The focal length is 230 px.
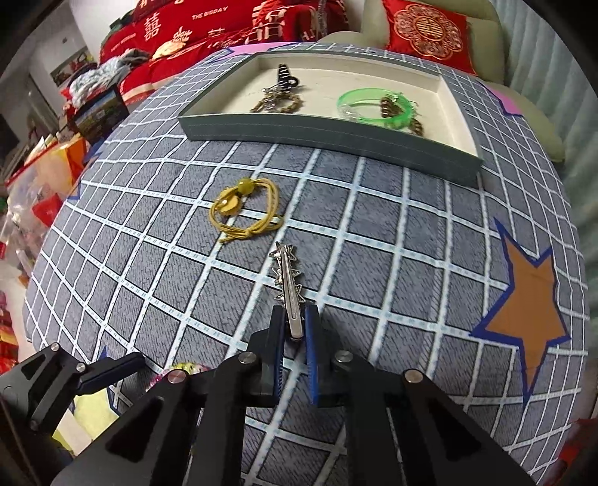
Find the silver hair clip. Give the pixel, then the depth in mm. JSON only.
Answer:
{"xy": [287, 280], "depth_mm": 137}

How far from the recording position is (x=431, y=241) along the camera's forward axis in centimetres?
14.0

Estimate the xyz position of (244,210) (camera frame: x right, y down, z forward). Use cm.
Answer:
(-3.5, -3.3, 16.6)

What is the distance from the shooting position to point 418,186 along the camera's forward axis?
0.159m

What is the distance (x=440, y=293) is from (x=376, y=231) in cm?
6.0

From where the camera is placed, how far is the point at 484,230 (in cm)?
13.7

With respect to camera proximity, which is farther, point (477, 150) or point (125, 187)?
point (125, 187)

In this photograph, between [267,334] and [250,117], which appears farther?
[250,117]

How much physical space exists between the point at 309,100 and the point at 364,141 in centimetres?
11.2

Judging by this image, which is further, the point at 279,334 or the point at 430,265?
the point at 430,265

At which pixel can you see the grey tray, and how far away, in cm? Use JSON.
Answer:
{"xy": [328, 138], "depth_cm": 17.1}

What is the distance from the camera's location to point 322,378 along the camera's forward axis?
0.235 ft

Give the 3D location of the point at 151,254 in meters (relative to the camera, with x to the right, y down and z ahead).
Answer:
(-0.114, -0.001, 0.161)

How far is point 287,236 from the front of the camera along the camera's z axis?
154 millimetres

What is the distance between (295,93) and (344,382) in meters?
0.288

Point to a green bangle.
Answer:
[377,108]

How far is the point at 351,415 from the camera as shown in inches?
2.15

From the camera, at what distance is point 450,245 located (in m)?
0.137

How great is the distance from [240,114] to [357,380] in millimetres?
204

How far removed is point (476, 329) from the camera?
0.364 ft

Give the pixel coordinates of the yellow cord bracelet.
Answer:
[243,213]
